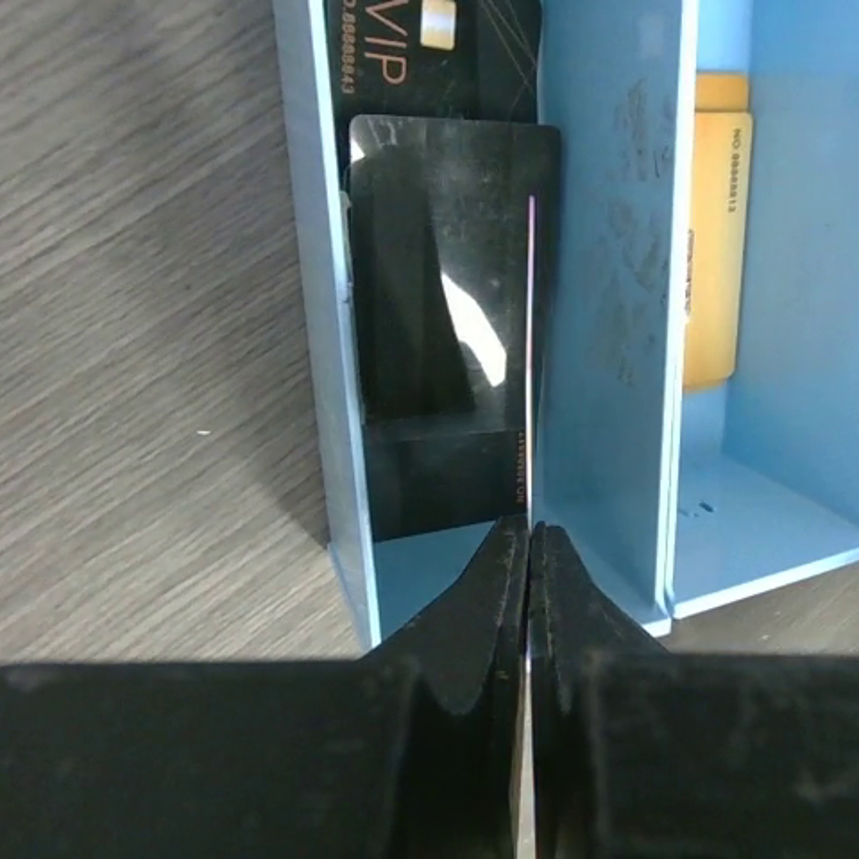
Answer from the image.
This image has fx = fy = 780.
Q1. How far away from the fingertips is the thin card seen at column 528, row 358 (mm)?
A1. approximately 80 millimeters

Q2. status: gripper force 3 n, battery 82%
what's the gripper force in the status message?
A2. 3 n

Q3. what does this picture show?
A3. a close-up of a gripper over light blue compartments that hold black and gold cards.

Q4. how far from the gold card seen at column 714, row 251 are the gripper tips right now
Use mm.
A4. approximately 139 millimeters

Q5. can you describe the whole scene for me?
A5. a dark gripper is reaching in from the bottom of the view, with its jaws close together around something thin that shows as a bright line. past it are light blue open compartments, one with black cards and the other with gold ones. they sit on a grey-brown surface with a wood grain look.

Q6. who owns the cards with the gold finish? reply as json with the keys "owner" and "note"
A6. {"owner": null, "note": "can't tell who owns them from the photo"}

